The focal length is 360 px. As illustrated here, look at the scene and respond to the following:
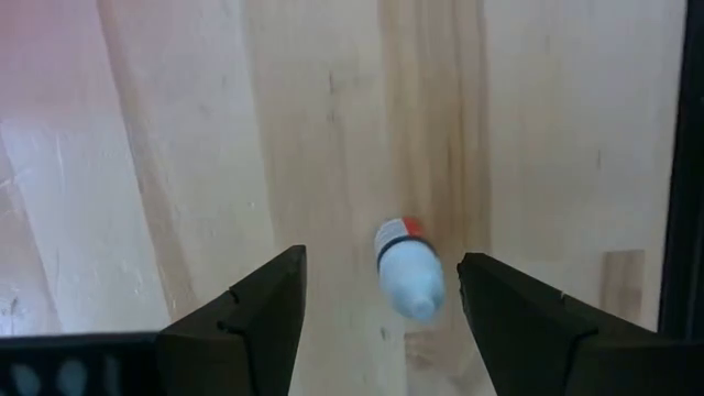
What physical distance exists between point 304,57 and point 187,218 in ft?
0.229

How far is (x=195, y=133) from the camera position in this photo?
0.122 meters

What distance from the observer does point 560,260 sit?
0.135 meters

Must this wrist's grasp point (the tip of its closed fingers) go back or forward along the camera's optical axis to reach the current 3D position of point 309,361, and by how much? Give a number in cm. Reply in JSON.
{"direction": "forward", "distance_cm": 3.1}

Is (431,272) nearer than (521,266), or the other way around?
(431,272)

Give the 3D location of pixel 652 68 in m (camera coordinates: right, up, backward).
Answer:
(0.104, 0.046, -0.123)

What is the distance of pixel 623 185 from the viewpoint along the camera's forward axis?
0.429 ft

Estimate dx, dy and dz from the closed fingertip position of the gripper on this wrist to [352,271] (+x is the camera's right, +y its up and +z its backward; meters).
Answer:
(-0.011, -0.007, -0.024)

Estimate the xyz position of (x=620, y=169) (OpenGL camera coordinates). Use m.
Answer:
(0.098, 0.011, -0.130)

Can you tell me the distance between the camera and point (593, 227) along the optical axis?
0.437 feet

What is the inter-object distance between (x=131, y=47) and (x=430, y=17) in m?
0.099

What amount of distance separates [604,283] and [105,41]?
0.653 feet

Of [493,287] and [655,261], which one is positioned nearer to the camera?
[493,287]

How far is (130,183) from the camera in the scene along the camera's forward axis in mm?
124

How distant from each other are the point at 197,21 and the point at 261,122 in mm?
38

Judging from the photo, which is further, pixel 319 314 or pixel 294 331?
pixel 319 314

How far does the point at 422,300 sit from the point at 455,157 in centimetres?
5.6

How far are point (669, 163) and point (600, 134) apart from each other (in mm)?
29

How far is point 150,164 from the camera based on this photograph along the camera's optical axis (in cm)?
12.3

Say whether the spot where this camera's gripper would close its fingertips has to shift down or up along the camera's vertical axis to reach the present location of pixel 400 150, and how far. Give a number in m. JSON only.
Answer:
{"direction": "up", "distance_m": 0.037}

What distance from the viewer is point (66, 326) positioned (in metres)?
0.134

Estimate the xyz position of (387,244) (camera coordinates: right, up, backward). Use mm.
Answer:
(10, -14, -112)

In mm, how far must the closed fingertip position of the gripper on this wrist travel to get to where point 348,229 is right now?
26

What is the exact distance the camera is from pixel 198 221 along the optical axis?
0.128m

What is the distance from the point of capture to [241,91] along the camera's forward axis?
0.393 feet
